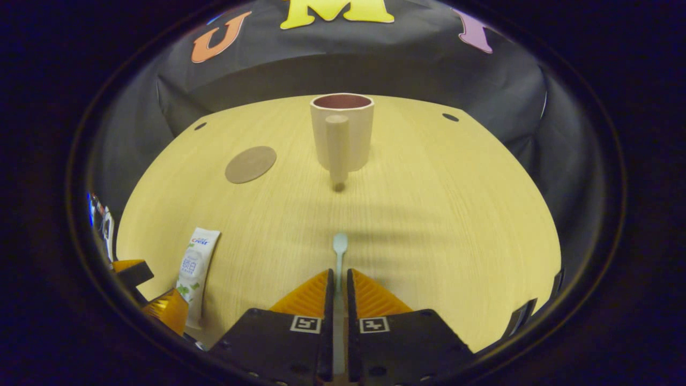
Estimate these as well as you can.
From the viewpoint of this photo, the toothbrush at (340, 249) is 155 mm away.
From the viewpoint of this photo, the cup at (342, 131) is 135 mm away.
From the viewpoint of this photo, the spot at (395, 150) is 261 mm away.
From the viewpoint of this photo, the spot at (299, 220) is 180 mm away.
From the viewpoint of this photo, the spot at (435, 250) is 155 mm away.
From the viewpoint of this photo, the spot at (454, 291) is 123 mm away.
